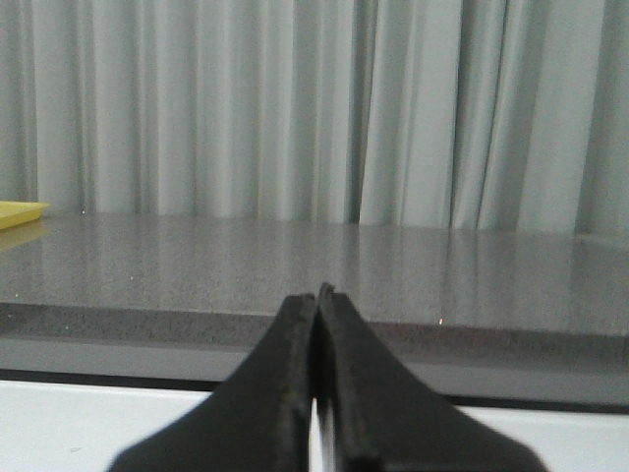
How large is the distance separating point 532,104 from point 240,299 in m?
0.878

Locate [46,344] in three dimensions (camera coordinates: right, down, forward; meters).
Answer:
(-0.320, 0.155, 0.578)

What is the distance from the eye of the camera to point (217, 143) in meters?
1.148

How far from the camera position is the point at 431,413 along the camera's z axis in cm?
6.9

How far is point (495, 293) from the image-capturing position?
664mm

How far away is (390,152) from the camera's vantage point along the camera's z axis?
3.741 ft

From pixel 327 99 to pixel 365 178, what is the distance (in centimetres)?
20.3

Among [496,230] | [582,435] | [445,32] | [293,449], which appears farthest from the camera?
[496,230]

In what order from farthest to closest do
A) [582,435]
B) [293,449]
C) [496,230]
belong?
[496,230]
[582,435]
[293,449]

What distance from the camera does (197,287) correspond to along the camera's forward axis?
2.105 ft

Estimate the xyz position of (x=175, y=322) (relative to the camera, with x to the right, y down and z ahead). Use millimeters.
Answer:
(-161, 124, 558)

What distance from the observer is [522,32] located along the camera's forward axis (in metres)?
1.066

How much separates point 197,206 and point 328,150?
0.359 metres

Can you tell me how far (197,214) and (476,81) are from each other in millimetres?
731

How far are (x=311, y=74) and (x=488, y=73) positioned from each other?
1.310 ft

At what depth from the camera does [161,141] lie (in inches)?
45.38

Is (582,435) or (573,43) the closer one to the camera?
(582,435)

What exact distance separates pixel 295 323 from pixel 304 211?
107.9cm

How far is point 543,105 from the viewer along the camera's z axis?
1.115 meters

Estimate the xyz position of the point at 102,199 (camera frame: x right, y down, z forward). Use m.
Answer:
(-0.520, -0.037, 1.185)

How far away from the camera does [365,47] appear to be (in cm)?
111.1

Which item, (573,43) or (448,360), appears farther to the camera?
(573,43)

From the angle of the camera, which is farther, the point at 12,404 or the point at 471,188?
the point at 471,188
